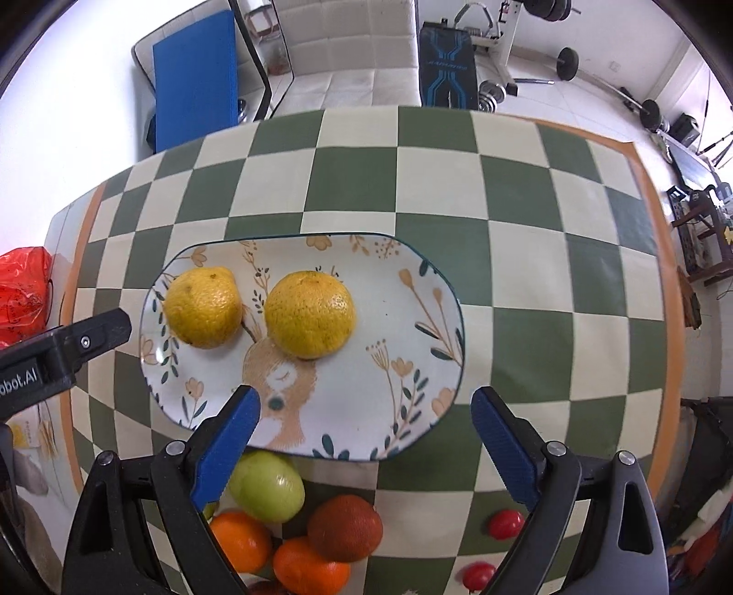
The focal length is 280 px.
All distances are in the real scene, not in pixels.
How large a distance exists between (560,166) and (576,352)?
18.9cm

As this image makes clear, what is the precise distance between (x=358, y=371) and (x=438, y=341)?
60mm

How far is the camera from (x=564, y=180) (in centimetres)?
21.0

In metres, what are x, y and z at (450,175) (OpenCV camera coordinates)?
(0.077, -0.120, 0.222)

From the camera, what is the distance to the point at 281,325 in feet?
0.518

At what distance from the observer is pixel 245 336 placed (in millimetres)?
211

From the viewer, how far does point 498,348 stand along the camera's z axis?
19.6cm

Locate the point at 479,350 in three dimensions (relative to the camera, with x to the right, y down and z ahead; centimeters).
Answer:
(8.6, 3.0, 19.7)

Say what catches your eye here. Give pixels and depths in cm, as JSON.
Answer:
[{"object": "floral oval plate", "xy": [403, 320], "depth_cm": 19.7}, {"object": "dark red-brown fruit", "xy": [344, 527], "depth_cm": 14.4}]

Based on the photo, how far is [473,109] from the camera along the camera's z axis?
89.9 centimetres

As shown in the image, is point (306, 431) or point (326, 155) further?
point (326, 155)

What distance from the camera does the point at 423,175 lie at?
224mm

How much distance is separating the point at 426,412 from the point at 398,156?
215mm

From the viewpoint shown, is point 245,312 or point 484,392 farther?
point 245,312

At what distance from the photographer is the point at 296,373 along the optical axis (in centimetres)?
20.2

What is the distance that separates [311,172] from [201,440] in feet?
0.774

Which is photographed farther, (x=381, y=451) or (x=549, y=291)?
(x=549, y=291)

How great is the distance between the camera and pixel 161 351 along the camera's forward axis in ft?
0.686
